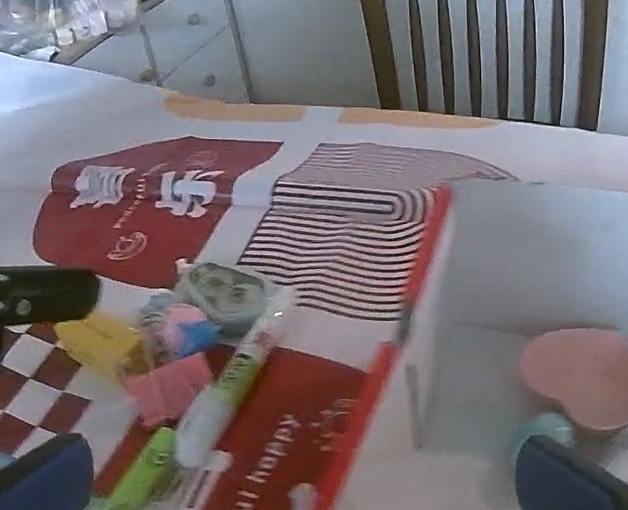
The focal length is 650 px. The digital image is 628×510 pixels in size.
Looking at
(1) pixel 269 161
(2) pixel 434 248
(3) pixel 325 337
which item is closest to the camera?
(2) pixel 434 248

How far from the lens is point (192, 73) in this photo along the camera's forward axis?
1.23m

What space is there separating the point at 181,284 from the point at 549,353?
25.9 centimetres

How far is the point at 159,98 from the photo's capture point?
763mm

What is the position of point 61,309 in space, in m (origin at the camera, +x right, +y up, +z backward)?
(-0.084, -0.017, -0.205)

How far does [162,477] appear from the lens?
1.150 feet

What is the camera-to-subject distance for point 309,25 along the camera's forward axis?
1297 millimetres

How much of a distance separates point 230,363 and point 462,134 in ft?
1.05

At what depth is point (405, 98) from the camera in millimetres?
1264

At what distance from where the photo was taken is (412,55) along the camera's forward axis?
1203 mm

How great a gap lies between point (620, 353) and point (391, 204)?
0.705 ft

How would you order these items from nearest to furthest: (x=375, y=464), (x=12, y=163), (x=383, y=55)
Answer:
(x=375, y=464)
(x=12, y=163)
(x=383, y=55)

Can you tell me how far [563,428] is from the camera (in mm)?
311

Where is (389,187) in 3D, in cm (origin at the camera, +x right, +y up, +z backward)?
(6.0, 5.4, -52.0)

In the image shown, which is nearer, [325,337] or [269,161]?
[325,337]

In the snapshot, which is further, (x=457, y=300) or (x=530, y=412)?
(x=457, y=300)

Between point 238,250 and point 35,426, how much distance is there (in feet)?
0.67

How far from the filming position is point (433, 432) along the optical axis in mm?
346

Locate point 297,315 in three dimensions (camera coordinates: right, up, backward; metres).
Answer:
(-0.011, -0.040, -0.431)

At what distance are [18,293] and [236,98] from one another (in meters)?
1.25

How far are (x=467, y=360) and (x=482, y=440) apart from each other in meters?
0.06

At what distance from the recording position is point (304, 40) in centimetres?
132.3

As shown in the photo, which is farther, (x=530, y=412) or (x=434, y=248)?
(x=530, y=412)
